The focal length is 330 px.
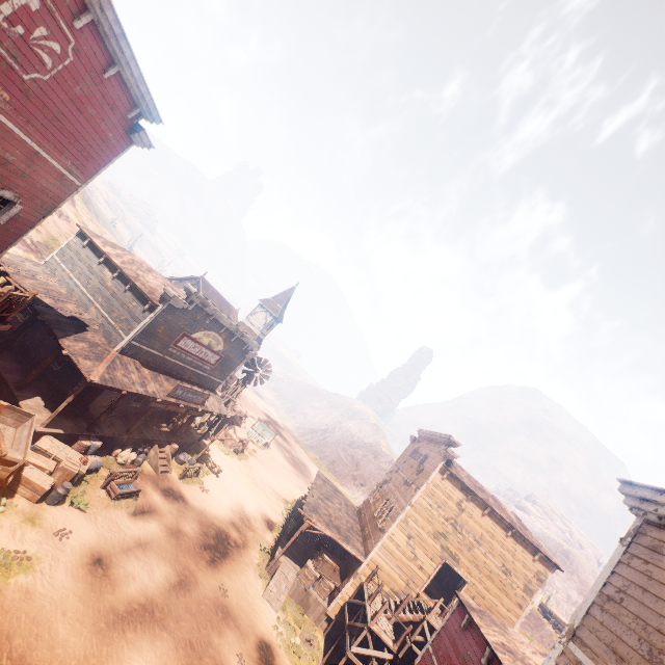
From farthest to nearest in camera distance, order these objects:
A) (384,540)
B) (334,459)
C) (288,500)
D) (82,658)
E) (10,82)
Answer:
1. (334,459)
2. (288,500)
3. (384,540)
4. (82,658)
5. (10,82)

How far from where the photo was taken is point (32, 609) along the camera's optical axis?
888cm

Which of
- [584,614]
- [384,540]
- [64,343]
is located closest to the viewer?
[584,614]

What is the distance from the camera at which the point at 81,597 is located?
10.1 meters

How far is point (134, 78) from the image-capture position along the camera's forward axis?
34.5ft

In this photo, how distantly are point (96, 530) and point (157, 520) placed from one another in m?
3.36

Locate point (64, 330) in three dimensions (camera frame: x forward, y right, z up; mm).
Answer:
(14547, -11706, 68)

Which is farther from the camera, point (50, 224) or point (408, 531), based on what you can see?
point (50, 224)

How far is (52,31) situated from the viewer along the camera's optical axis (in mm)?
7980

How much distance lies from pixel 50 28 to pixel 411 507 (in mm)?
23696

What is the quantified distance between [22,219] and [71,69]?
5.53 m

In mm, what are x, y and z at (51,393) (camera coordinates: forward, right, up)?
(14836, -12541, -2712)

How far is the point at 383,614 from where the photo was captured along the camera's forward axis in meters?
16.6

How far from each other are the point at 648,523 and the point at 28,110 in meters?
17.1

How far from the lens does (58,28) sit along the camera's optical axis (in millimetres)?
8047

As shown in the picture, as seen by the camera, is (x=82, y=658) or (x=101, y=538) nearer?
(x=82, y=658)

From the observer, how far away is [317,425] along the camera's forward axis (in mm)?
74688

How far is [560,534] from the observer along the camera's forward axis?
73625mm

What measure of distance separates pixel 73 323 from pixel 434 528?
21668 millimetres

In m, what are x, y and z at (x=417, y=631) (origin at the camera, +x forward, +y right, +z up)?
(16.23, 4.13, -14.59)

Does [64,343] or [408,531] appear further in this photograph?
[408,531]

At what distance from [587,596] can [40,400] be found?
19.3m

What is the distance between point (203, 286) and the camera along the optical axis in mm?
43562
